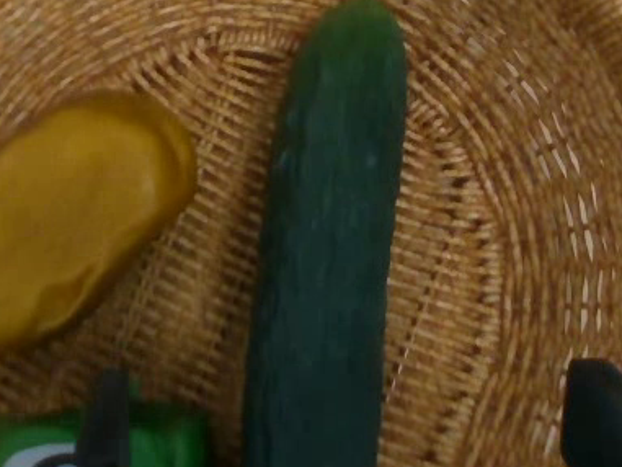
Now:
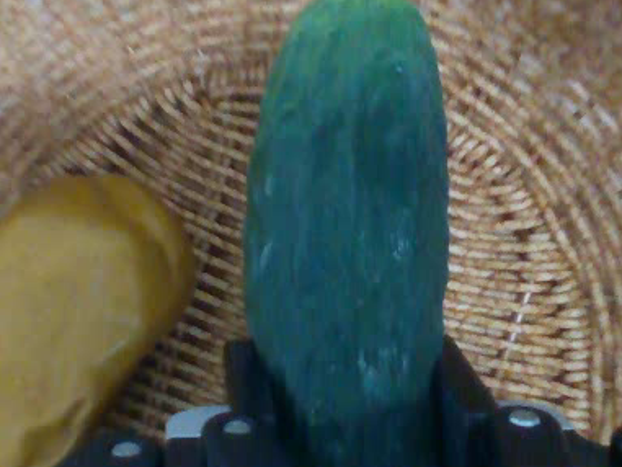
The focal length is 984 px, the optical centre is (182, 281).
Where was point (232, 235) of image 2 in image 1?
[222, 165]
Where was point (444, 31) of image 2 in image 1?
[411, 16]
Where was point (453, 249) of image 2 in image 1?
[403, 189]
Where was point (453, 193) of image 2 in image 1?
[406, 146]
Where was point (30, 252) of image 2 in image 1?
[67, 138]
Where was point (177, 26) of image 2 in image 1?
out of view
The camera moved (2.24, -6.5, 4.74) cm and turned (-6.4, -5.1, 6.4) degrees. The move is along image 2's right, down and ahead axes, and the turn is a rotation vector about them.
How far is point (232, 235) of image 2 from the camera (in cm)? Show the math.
In image 1: (222, 165)
Lens distortion: small
Corrected for the turn = (222, 165) rotated by (6.4, 5.1, -6.4) degrees = (292, 42)
Shift in y = 42 - 235 = -193 px
Pixels from centre = 42 - 281 = -239 px
Depth = (focal length * move down - pixels from centre * move ahead) / shift = (984 * (-6.5) - (-239) * 4.74) / (-193) = (-6396 - (-1132.86)) / (-193) = -5263.14 / (-193) = 27.3 cm
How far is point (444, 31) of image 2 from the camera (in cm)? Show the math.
In image 1: (411, 16)
Lens distortion: small
Corrected for the turn = (411, 16) rotated by (6.4, 5.1, -6.4) degrees = (477, -145)
Shift in y = -145 - 31 = -176 px
Pixels from centre = -145 - 281 = -426 px
Depth = (focal length * move down - pixels from centre * move ahead) / shift = (984 * (-6.5) - (-426) * 4.74) / (-176) = (-6396 - (-2019.24)) / (-176) = -4376.76 / (-176) = 24.9 cm
